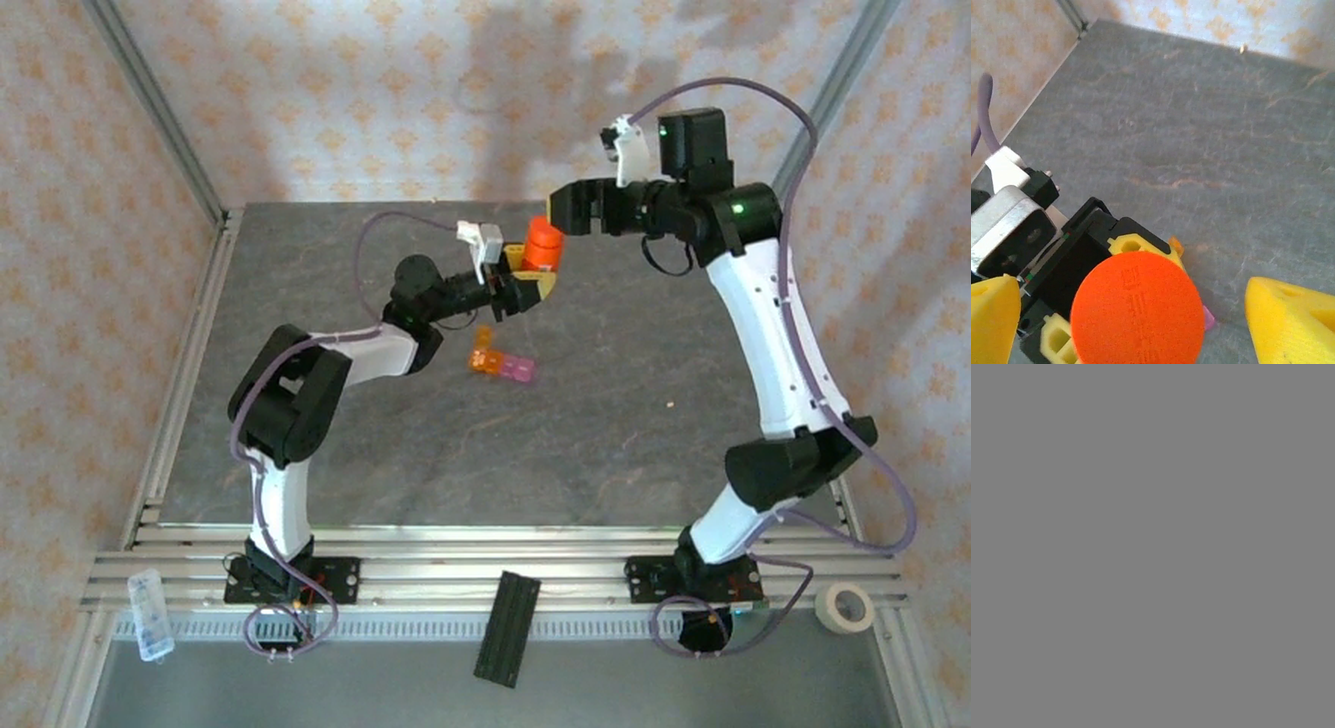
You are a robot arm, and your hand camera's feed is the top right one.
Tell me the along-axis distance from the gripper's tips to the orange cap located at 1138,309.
0.7 centimeters.

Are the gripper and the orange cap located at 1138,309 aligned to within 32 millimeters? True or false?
True.

